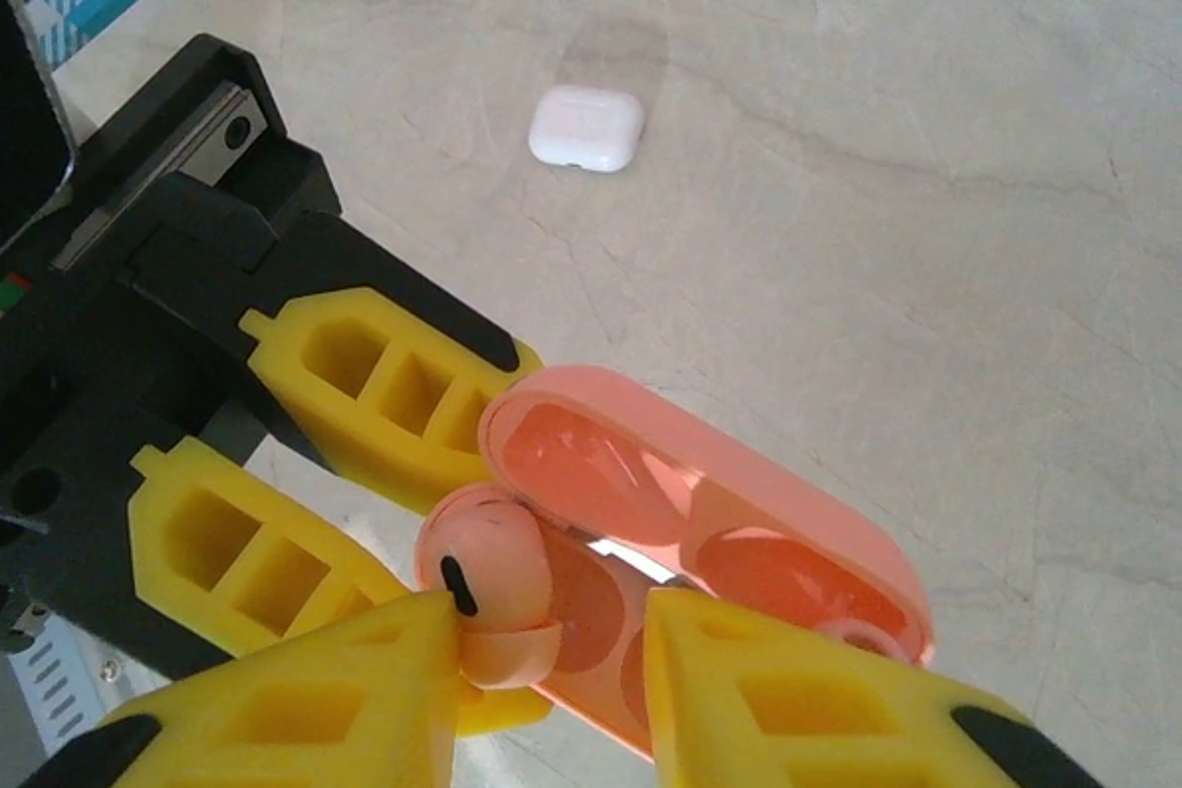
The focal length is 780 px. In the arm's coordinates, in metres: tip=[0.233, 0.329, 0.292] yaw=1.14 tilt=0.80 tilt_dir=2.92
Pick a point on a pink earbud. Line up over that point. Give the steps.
Pink earbud: at (488, 582)
Spot straight below the gripper: (550, 630)
Offset right in the picture ≈ -0.006 m
Offset up in the picture ≈ 0.006 m
Picture right, in the arm's axes = (cos(yaw), sin(yaw)) = (cos(1.14), sin(1.14)) = (0.418, 0.909)
Picture up, in the arm's axes = (-sin(yaw), cos(yaw)) = (-0.909, 0.418)
Move = offset right × picture right + offset up × picture up = -0.006 × (0.418, 0.909) + 0.006 × (-0.909, 0.418) = (-0.008, -0.003) m
Target = tip + move = (0.233, 0.329) + (-0.008, -0.003) = (0.225, 0.326) m
Distance to move = √((-0.008)² + (-0.003)²) = 0.009 m
Lined up already (within 0.02 m)? 0.009 < 0.02, so yes
